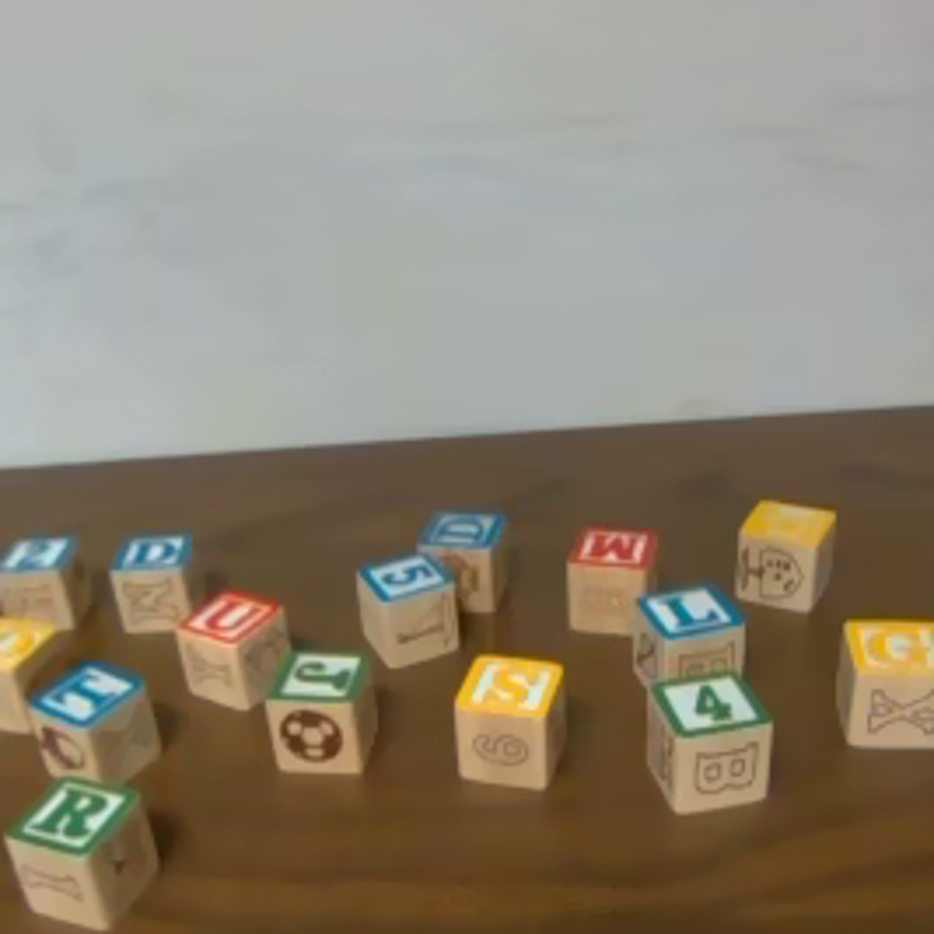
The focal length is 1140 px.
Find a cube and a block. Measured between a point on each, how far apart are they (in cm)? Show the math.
Cube: pixel (512, 687), depth ≈ 36.3 cm
Block: pixel (78, 844), depth ≈ 32.1 cm
Difference in the image plane ≈ 13.3 cm
Depth difference = 36.3 - 32.1 = 4.2 cm
Distance = √(difference in the image plane² + depth difference²) = √(13.3² + 4.2²) = 13.9 cm
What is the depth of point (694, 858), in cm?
33.4
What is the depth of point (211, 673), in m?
0.420
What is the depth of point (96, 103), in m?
0.540
